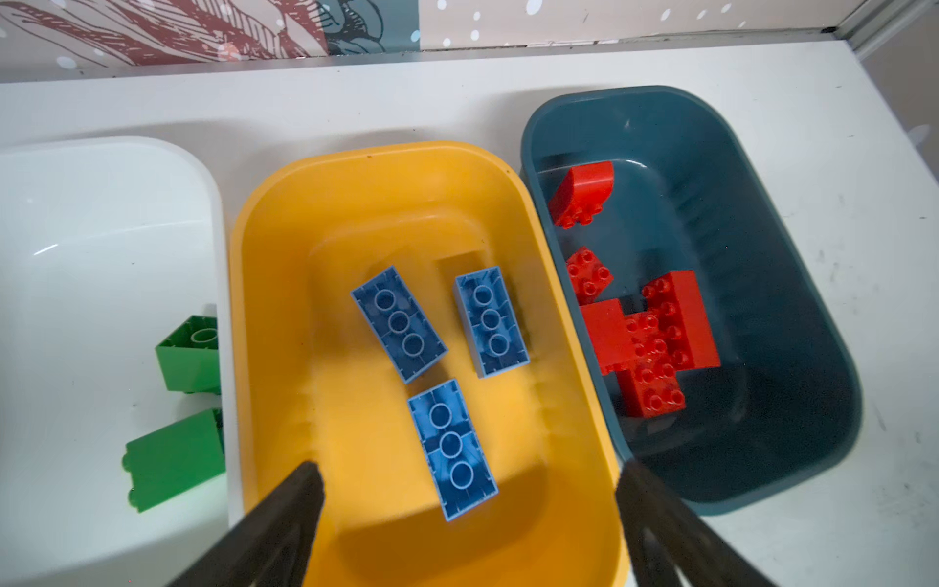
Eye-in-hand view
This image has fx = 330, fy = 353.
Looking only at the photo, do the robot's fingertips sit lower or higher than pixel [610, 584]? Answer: higher
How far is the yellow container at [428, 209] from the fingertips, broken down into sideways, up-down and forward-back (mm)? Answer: 26 left, 26 up, 180 forward
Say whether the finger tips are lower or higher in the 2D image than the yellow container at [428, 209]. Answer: lower
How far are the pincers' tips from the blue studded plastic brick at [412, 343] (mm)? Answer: 118
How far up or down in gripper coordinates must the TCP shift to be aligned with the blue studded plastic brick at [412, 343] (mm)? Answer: 34 down
